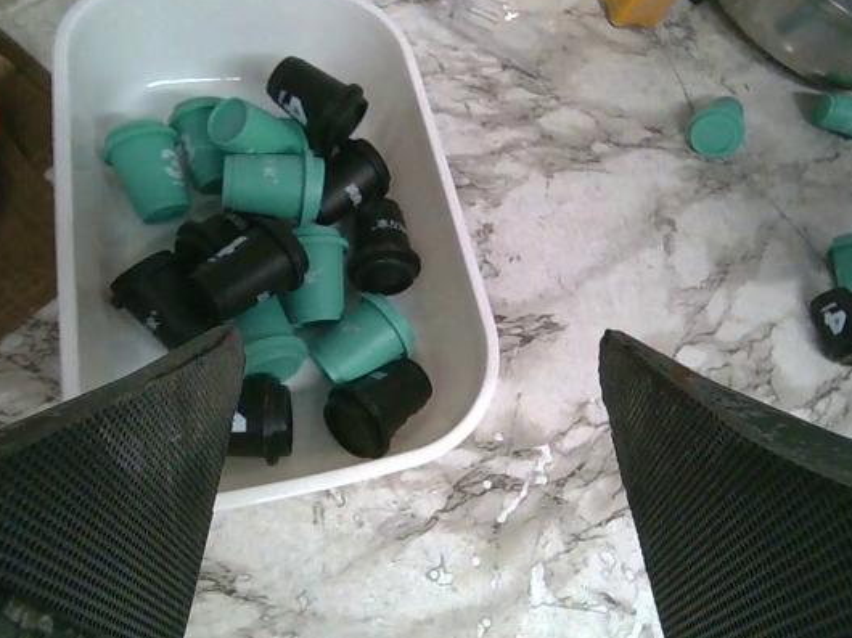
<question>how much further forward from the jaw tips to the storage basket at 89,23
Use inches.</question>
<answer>7.1 inches.</answer>
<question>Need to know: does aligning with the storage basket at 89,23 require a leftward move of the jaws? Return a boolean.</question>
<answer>True</answer>
